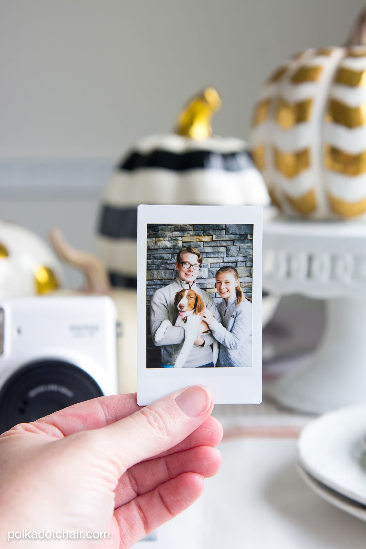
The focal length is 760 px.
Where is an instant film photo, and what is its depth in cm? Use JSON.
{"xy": [200, 301], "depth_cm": 32.9}
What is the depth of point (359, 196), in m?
0.47
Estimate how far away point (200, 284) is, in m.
0.33
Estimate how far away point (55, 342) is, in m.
0.39
